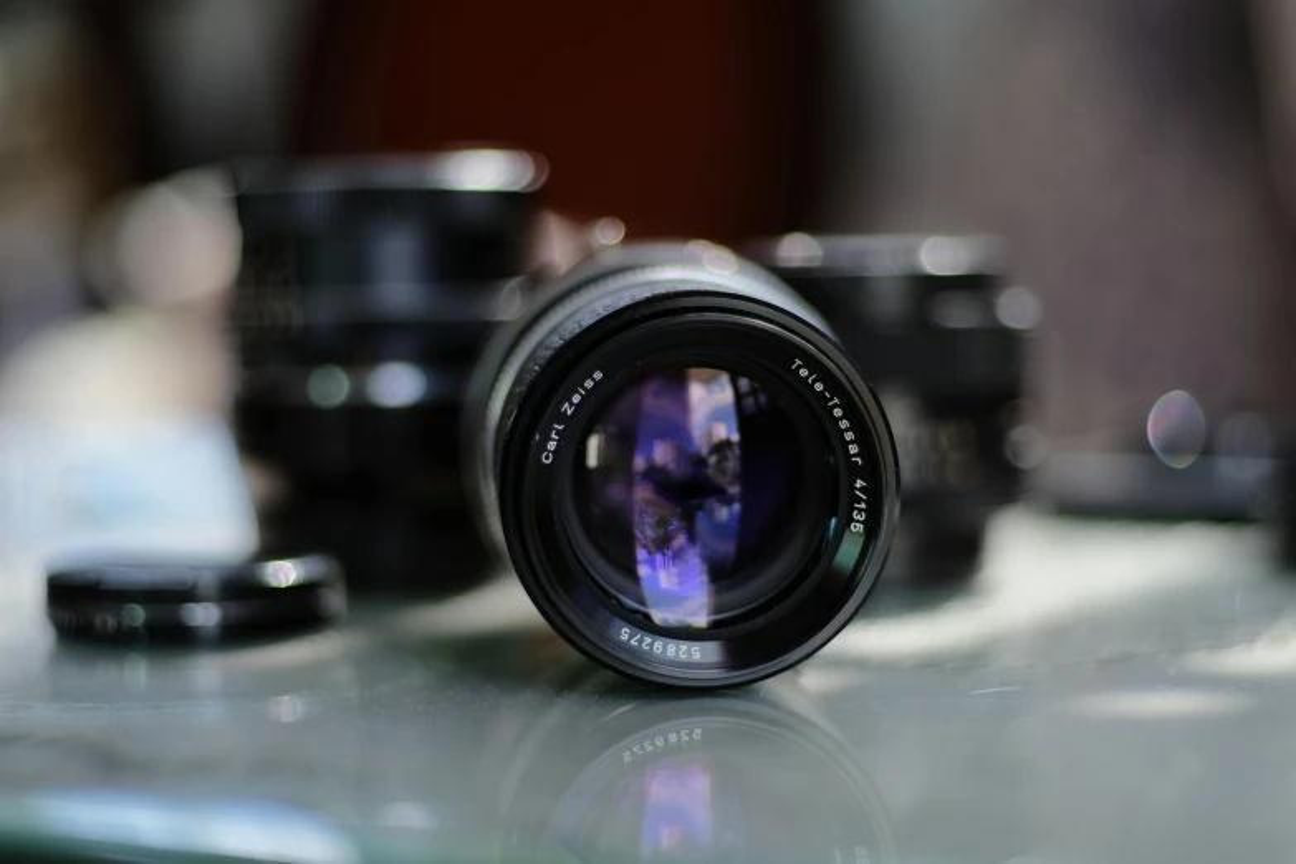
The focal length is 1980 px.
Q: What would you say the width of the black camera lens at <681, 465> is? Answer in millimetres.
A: 63 millimetres
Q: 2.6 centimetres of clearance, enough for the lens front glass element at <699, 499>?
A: no
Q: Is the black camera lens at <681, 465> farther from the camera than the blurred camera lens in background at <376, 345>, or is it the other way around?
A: the blurred camera lens in background
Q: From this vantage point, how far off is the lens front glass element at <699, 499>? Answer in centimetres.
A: 28.9 centimetres
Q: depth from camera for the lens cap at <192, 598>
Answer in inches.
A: 11.9 inches
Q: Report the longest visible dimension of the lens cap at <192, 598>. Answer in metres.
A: 0.046 metres
